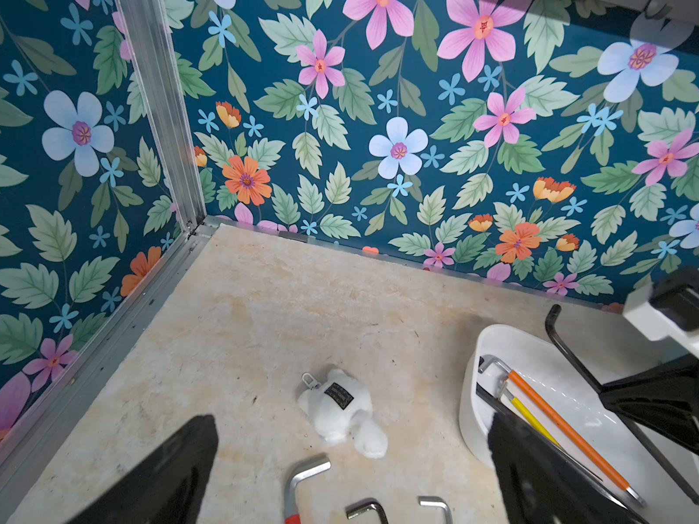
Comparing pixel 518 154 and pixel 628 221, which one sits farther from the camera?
pixel 628 221

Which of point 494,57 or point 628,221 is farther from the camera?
point 628,221

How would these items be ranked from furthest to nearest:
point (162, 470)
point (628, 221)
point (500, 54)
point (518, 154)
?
point (628, 221), point (518, 154), point (500, 54), point (162, 470)

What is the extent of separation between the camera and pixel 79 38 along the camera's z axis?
331mm

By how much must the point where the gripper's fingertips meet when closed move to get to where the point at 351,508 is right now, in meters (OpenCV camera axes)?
(-0.001, 0.178, 0.194)

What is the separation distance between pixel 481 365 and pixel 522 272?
0.763 feet

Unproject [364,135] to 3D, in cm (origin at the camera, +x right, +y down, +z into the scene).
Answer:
(2.3, -18.0, 44.3)

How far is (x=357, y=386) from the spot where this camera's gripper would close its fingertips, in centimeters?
25.5

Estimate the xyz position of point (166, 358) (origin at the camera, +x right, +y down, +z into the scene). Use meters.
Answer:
(-0.224, 0.111, 0.367)

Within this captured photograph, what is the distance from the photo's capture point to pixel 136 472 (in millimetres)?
69

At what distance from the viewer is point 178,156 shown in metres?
0.487

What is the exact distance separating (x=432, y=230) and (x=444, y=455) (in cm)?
32.7

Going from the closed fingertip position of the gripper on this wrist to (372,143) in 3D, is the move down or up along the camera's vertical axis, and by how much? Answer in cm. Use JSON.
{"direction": "up", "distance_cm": 22.1}

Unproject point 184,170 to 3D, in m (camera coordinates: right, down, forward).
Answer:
(-0.279, -0.146, 0.508)

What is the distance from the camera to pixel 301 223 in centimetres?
56.2

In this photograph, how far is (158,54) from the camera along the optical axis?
1.333 ft

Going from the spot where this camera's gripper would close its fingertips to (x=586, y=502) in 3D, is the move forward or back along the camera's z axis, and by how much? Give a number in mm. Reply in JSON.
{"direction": "back", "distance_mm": 31}

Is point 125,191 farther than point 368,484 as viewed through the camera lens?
Yes

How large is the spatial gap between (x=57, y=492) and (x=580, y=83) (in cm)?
69.5

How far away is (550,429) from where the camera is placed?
14.34 inches

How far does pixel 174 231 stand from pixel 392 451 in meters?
0.496

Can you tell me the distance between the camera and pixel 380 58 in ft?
1.250

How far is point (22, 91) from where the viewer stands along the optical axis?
29.1 cm

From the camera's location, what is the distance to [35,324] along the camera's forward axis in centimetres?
34.3

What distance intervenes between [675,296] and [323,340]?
1.146 feet

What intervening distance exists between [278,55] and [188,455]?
0.447 m

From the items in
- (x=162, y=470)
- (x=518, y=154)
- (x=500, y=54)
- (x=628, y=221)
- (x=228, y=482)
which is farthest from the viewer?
(x=628, y=221)
